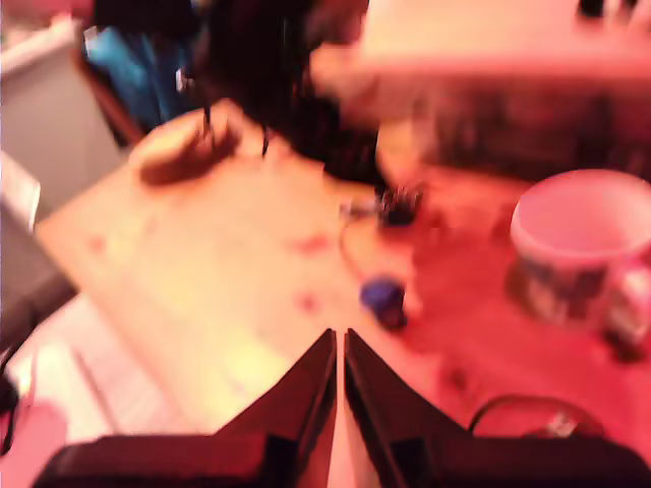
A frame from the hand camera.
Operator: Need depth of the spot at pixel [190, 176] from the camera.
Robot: Around 748 millimetres
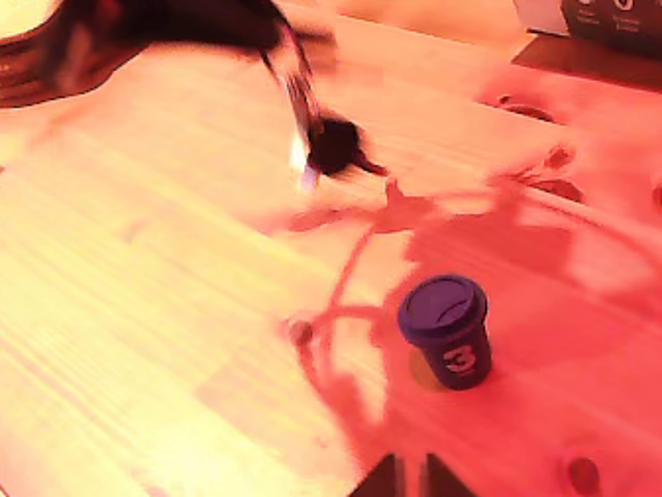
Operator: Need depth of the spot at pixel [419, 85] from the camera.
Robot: Around 564 millimetres
